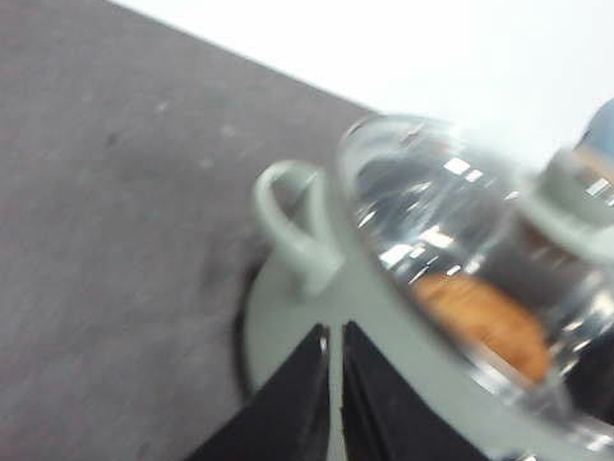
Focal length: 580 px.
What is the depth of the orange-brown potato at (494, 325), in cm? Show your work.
Actual size ~ 8.6 cm
Edges: (421, 277), (550, 363)
Apparent size = sqrt((550 - 421)**2 + (363 - 277)**2) = 155 px
Distance = focal length * actual size / apparent size = 580 * 8.6 / 155 = 32.2 cm
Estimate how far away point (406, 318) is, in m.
0.238
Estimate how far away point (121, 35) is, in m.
0.628
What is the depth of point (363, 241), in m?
0.256
